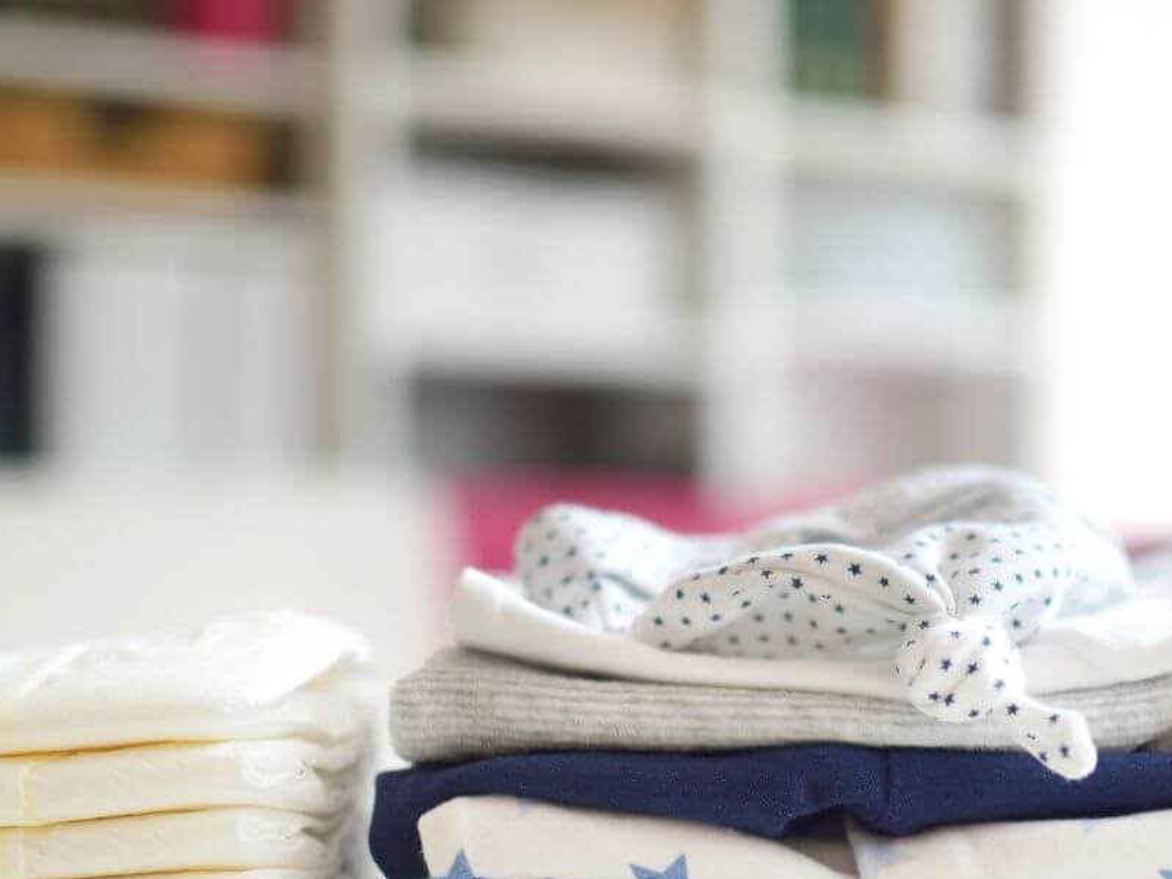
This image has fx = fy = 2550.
Prompt: The white garment with bow at (857, 590) is how far from the camera? Give it in centimetres. Just the number.
Response: 59.6

Prompt: Could you estimate how far the white folded garment at (953, 854) is from the camera? Give it in centimetres. Just the number.
Response: 59.0

Prompt: How much distance separates the camera from the navy blue folded garment at (930, 776)? Give it in centimetres. Just the number.
Response: 59.3

Prompt: Point (482, 713) is less than 30 cm from camera, true? Yes or no?
Response: No

Prompt: Work out how far the white garment with bow at (857, 590) is from the white folded garment at (953, 854). Give it in centimetres. Just the number.
Response: 6.6

Prompt: Guess how far point (591, 732) is from the lens. Give it in centimetres. Just the number.
Response: 60.1

Prompt: the depth at point (723, 746)? Give it in centimetres. Just the number.
Response: 60.1

Prompt: What's the camera's distance to point (470, 773)? Give it in centimetres. Just the number.
Response: 60.4

